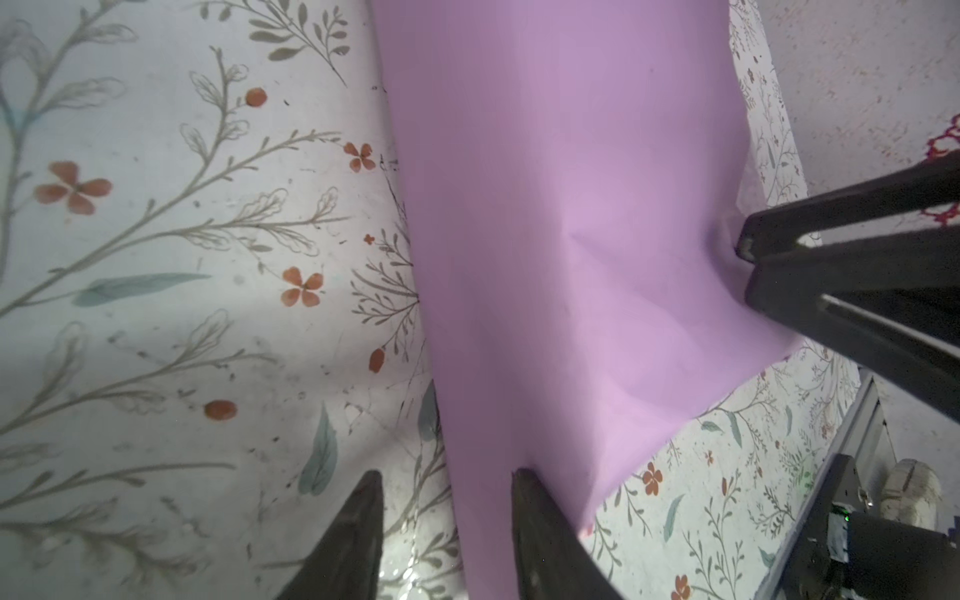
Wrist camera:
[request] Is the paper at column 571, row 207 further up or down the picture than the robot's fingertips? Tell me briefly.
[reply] The paper at column 571, row 207 is further up in the picture.
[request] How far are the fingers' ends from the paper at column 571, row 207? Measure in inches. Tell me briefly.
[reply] 3.1 inches from the fingertips.
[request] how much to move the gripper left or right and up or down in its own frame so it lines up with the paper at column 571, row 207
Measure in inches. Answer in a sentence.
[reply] Move the gripper 1.1 inches right and 2.8 inches up.
